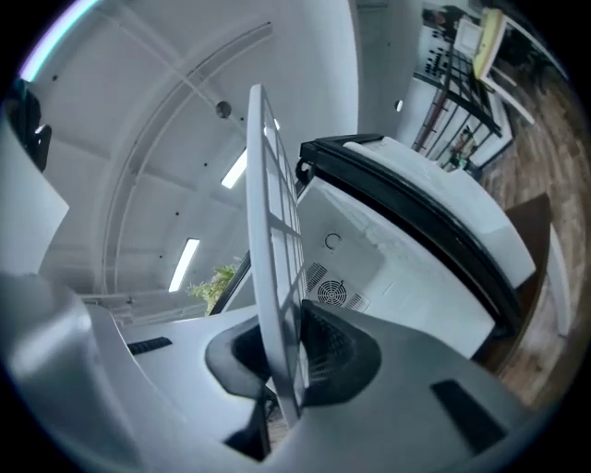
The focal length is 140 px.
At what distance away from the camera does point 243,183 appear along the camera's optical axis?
303.5 cm

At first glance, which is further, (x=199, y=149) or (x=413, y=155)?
(x=199, y=149)

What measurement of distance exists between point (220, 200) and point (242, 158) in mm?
1474

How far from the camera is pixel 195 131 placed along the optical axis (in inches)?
62.38

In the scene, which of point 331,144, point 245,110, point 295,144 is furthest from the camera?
point 295,144

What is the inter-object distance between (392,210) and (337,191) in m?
0.08

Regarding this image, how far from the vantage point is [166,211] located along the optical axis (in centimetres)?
193.9

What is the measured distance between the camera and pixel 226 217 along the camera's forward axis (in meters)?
3.26

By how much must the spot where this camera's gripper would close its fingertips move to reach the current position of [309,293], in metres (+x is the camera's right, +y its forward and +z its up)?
(0.048, 0.283, -0.128)

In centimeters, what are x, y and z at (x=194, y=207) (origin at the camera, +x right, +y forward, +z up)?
(-201.8, 238.9, 49.0)

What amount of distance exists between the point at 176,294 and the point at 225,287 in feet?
13.26

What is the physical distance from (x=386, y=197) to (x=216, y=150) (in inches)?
111.17

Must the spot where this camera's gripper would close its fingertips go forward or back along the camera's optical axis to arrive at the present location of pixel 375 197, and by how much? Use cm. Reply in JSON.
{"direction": "forward", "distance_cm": 5.1}

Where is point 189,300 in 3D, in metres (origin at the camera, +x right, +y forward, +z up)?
(-2.725, 2.849, -1.763)

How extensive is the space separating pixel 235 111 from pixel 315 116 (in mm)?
1738

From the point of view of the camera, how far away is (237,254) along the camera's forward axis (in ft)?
14.91

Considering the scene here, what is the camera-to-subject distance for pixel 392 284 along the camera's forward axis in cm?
32.3

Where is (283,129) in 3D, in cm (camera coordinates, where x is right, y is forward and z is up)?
(-29.6, 275.2, 233.1)

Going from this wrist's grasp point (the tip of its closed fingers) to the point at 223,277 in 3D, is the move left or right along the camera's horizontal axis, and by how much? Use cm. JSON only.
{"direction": "left", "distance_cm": 15.4}

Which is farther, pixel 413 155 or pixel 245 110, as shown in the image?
pixel 245 110

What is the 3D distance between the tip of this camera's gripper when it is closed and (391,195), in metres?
0.16

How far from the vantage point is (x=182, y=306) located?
258.2cm

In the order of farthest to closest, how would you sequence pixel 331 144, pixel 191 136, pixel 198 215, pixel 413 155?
pixel 198 215 → pixel 191 136 → pixel 413 155 → pixel 331 144

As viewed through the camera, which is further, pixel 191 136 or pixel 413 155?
pixel 191 136

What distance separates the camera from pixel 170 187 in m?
1.78

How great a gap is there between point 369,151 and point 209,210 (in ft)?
10.70

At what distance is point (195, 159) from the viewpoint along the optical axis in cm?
187.1
